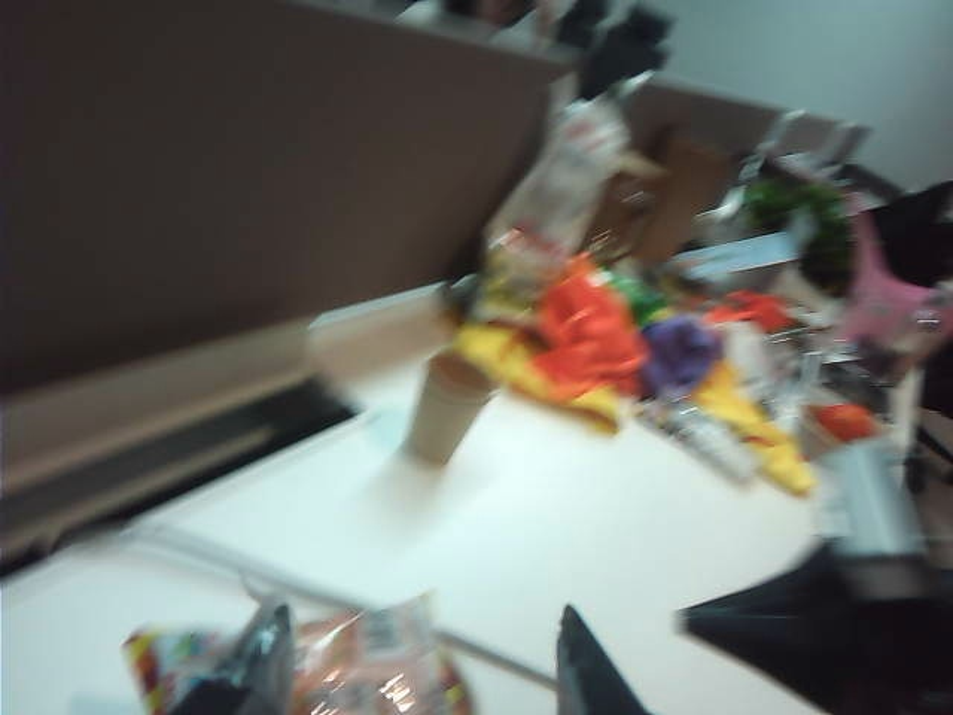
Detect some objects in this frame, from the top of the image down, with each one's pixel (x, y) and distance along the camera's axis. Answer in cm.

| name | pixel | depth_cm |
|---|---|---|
| brown cardboard box | [699, 173] | 126.2 |
| brown cardboard box | [638, 183] | 98.8 |
| clear plastic bag | [544, 221] | 89.8 |
| green plant | [827, 256] | 143.2 |
| pink bag | [880, 306] | 128.1 |
| orange cloth | [766, 310] | 121.5 |
| orange cloth | [590, 332] | 89.1 |
| purple cloth | [684, 350] | 97.6 |
| yellow cloth | [505, 353] | 86.4 |
| paper cup | [454, 391] | 62.3 |
| yellow cloth | [719, 395] | 98.6 |
| clear plastic bag | [703, 435] | 89.7 |
| clear plastic bag | [389, 662] | 37.0 |

